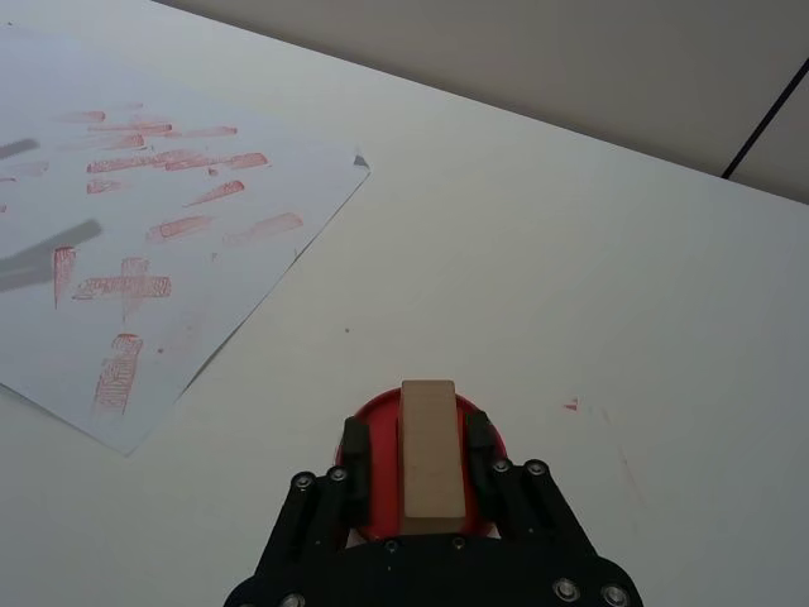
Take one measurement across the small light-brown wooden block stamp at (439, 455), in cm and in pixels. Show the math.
Real span ≈ 1.8 cm
Endpoints: (402, 456), (461, 455)
Apparent span = sqrt((461 - 402)^2 + (456 - 455)^2) = 59 px
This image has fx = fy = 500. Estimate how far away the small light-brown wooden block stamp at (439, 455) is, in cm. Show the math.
Depth = focal length * real span / apparent span = 500 * 1.8 / 59 = 15.3 cm
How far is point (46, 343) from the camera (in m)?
0.21
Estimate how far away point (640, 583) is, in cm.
17.4
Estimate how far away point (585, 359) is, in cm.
23.1
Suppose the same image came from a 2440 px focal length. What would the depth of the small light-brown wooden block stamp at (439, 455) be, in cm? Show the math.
Depth = focal length * real span / apparent span = 2440 * 1.8 / 59 = 74.4 cm
